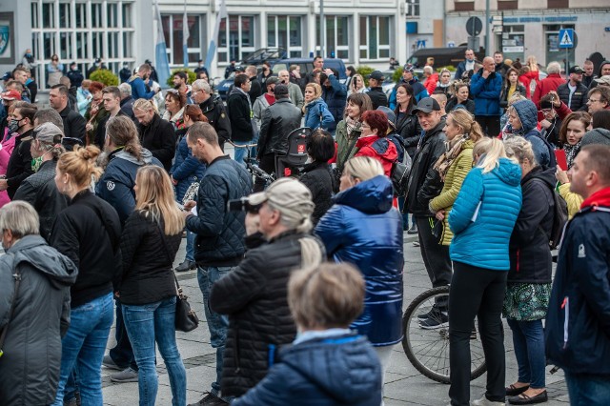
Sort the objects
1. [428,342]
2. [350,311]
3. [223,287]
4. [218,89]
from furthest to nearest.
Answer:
[218,89] → [428,342] → [223,287] → [350,311]

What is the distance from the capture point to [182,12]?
52219mm

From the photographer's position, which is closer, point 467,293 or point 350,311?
point 350,311

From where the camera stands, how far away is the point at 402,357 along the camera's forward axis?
9227 mm

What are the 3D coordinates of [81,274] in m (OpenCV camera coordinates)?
(-1.38, 0.44, 7.20)

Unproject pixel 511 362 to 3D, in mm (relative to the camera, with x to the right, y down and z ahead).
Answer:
(1602, 1240, 9078)

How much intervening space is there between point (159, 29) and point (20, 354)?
1418 inches

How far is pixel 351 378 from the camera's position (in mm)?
4086

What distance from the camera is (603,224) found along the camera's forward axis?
5.75 meters

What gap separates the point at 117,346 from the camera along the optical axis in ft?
29.0

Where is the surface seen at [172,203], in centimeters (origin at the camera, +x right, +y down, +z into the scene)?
(-84, 0, 741)

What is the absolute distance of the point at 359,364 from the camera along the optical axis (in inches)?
163

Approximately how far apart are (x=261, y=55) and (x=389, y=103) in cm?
2725

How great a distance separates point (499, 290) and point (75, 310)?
2692 mm

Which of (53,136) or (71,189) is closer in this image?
(71,189)

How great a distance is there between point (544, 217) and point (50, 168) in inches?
142

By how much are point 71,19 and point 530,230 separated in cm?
4120

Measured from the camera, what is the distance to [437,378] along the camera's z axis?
8.58 meters

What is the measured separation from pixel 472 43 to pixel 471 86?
12767 mm

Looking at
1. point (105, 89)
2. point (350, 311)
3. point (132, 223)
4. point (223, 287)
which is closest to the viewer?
point (350, 311)

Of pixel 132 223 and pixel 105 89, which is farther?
pixel 105 89

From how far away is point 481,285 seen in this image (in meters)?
7.45

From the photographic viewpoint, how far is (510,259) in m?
7.78
